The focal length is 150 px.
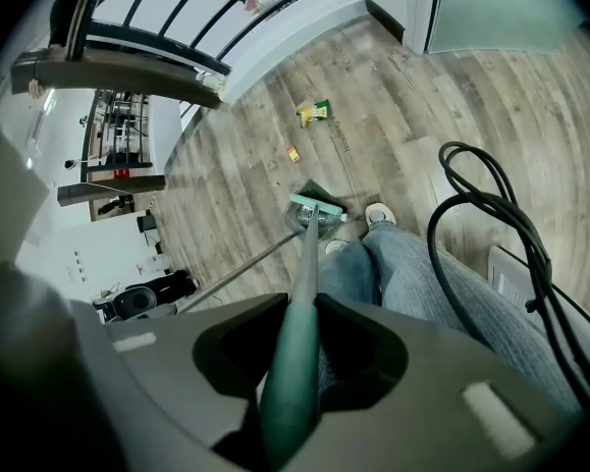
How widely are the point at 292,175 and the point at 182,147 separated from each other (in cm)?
136.2

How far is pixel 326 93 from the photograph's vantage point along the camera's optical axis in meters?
0.545

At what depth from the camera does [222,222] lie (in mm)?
1174

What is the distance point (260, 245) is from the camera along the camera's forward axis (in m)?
1.027

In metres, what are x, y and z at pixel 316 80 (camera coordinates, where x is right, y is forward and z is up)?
(0.096, 0.539, 0.763)

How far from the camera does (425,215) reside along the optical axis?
52.3 centimetres

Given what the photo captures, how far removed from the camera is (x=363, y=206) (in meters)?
0.645

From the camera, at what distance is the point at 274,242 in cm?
95.9

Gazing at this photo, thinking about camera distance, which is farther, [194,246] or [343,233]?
[194,246]

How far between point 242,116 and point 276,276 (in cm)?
108.8

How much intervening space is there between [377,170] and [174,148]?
2.003m

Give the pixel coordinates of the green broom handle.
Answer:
(291, 364)

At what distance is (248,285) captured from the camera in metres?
1.248

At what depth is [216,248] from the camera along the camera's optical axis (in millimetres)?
1326

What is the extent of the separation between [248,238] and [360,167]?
0.832 metres

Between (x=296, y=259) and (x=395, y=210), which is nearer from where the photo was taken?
(x=395, y=210)

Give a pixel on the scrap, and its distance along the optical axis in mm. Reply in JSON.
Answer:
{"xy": [295, 154], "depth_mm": 714}

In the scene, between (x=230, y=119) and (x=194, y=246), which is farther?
(x=194, y=246)

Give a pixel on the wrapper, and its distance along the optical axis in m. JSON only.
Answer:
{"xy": [316, 113], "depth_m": 0.582}

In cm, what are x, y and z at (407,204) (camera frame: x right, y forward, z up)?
(47.0, 54.9, 12.5)
